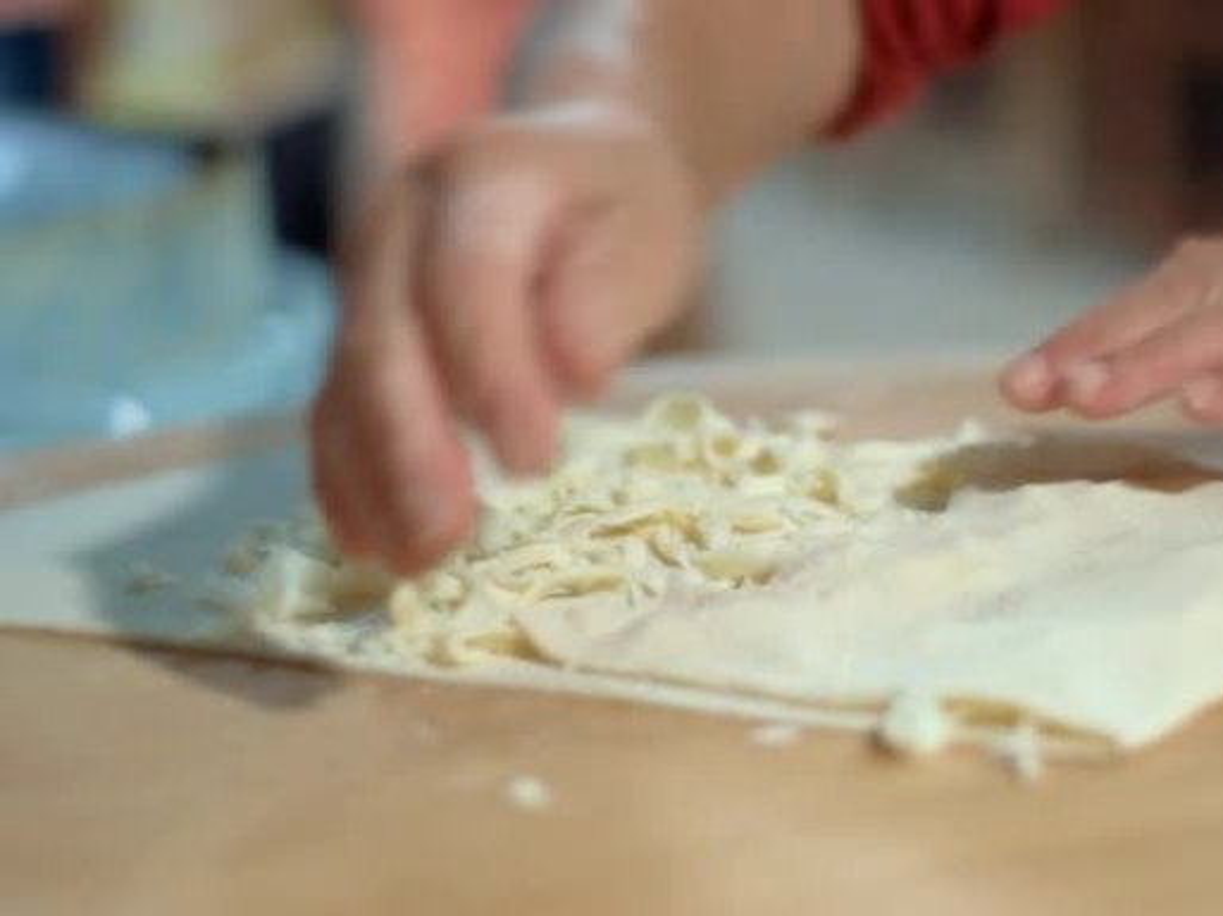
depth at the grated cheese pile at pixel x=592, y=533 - 35.0 inches
